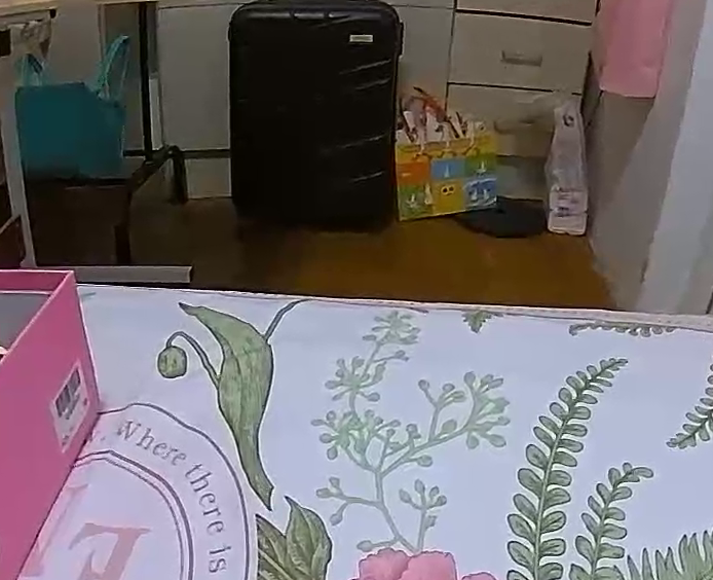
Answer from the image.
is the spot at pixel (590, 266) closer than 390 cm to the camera yes
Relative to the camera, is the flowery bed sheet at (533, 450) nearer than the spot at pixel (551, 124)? yes
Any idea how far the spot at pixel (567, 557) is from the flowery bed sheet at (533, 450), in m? 0.091 m
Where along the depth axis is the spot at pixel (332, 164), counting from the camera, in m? 1.730 m
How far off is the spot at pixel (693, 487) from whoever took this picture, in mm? 446 mm
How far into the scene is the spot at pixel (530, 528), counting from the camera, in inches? 16.4 in
